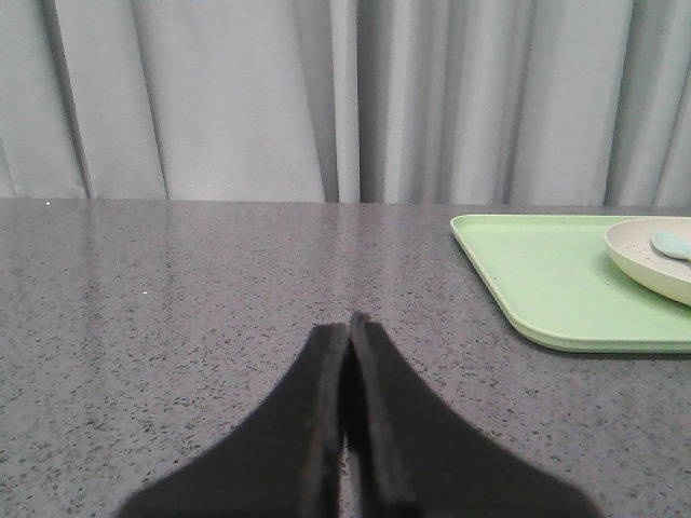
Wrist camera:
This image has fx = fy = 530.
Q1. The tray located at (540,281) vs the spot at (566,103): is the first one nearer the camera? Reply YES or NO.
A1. YES

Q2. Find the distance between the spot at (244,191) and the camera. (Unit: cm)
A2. 66.0 cm

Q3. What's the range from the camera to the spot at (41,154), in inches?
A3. 25.0 in

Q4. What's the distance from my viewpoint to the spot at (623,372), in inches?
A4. 12.0 in

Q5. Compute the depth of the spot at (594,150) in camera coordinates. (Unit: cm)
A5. 65.2 cm

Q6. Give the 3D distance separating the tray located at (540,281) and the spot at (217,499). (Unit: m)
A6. 0.405 m

